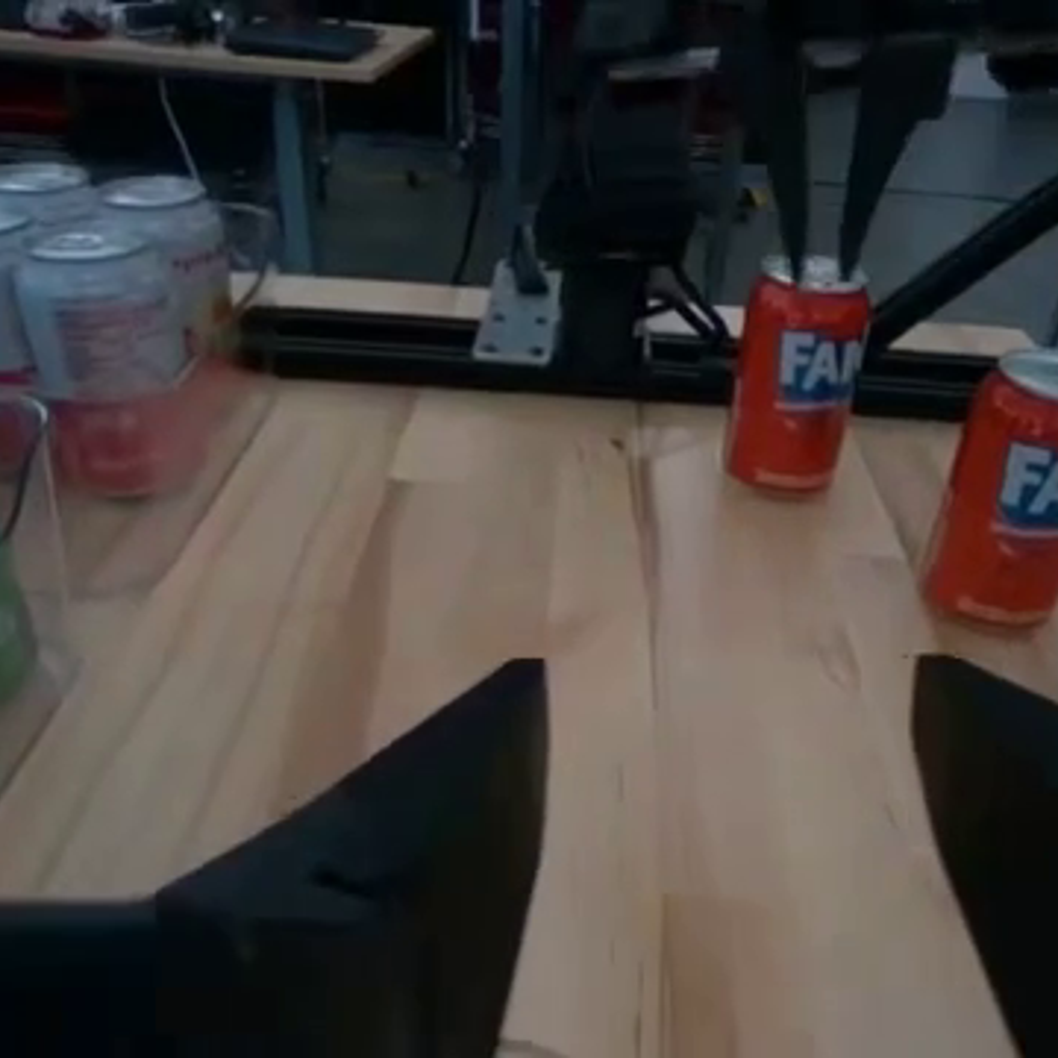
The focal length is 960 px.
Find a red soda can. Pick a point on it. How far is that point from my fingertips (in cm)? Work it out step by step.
Where the fingertips would meet: pixel (721, 705), depth ≈ 11.0 cm
Red soda can: pixel (806, 312), depth ≈ 47.6 cm
Ahead = object depth − fingertip depth = 47.6 − 11.0 = 36.6 cm
Right of the fingertips ≈ 7.6 cm
Down from the fingertips ≈ -13.2 cm
Straight-line distance = √(ahead² + right² + down²) = √(36.6² + 7.6² + (-13.2)²) = 39.6 cm
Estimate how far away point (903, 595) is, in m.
0.476
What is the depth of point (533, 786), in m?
0.095
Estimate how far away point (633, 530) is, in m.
0.503
